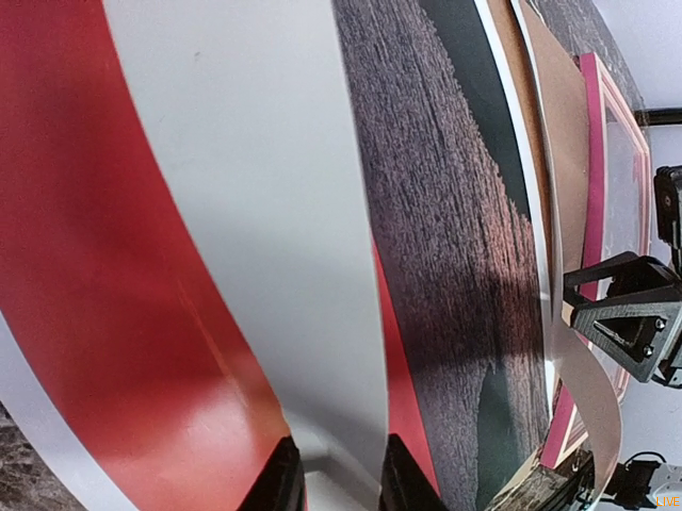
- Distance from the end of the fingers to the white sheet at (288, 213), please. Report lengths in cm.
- 7.7 cm
